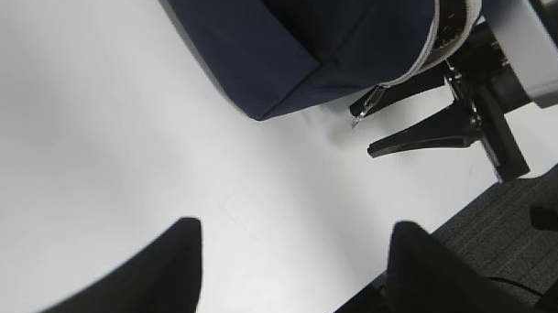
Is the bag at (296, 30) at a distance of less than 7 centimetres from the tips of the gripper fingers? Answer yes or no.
no

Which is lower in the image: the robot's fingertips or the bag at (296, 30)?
the robot's fingertips

